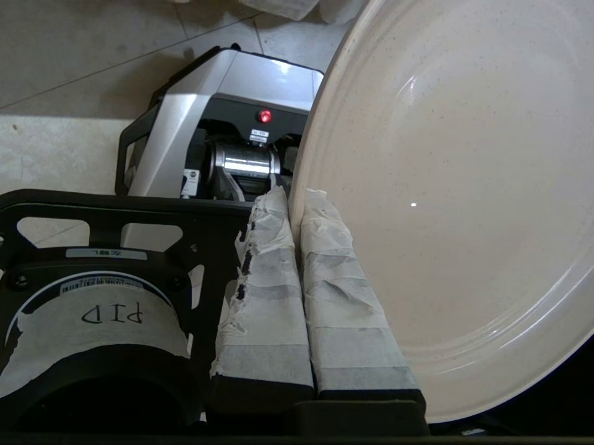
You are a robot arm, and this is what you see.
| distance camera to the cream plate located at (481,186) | 14.7 centimeters |
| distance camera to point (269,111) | 89.0 centimeters |
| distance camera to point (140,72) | 98.3 centimeters |
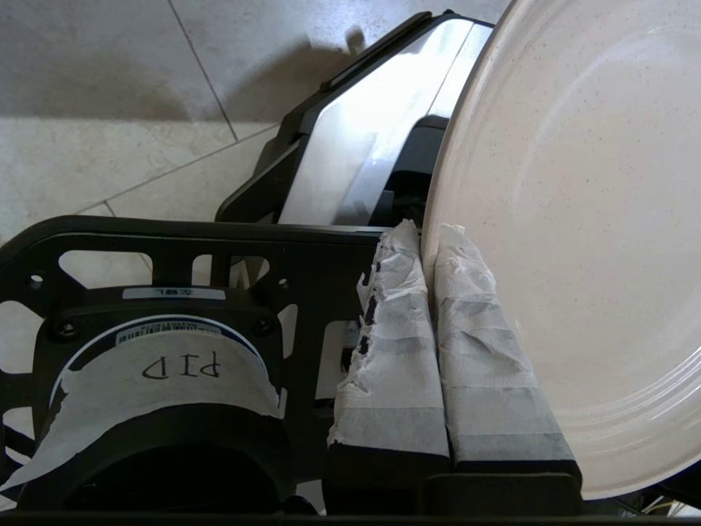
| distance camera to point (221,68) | 61.6 centimeters |
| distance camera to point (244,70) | 62.5 centimeters |
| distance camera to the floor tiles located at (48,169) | 59.5 centimeters |
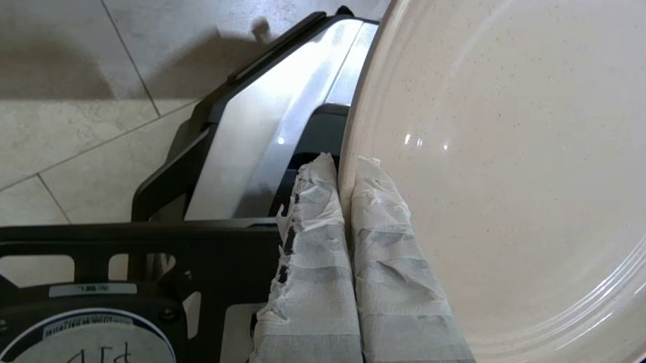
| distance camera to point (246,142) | 47.8 centimeters |
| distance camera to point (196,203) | 47.5 centimeters |
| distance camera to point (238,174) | 48.2 centimeters |
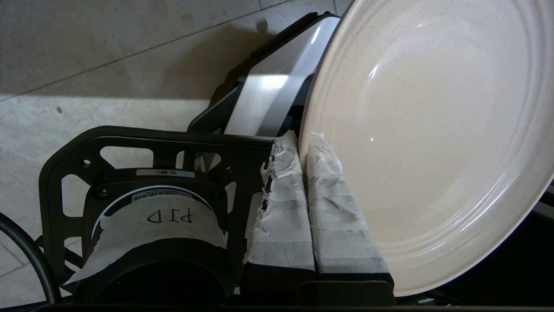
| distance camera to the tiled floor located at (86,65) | 55.3 centimeters |
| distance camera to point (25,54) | 51.4 centimeters |
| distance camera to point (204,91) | 65.2 centimeters |
